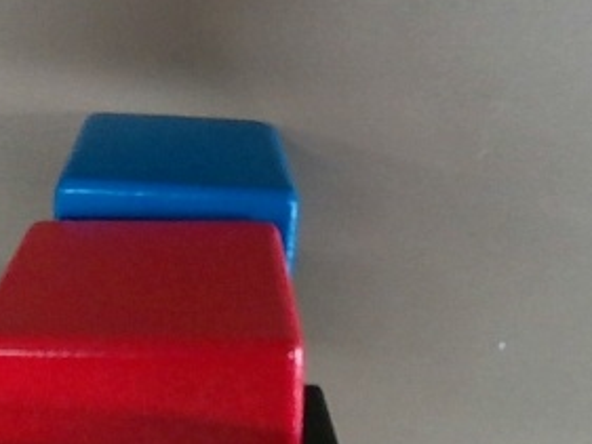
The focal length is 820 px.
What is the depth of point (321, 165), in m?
0.213
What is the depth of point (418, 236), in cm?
21.9
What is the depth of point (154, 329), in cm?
12.5
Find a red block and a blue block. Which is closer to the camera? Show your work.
Red block: at (133, 371), depth ≈ 12.1 cm
Blue block: at (140, 165), depth ≈ 17.6 cm
Compare the depths: 12.1 < 17.6
Answer: red block
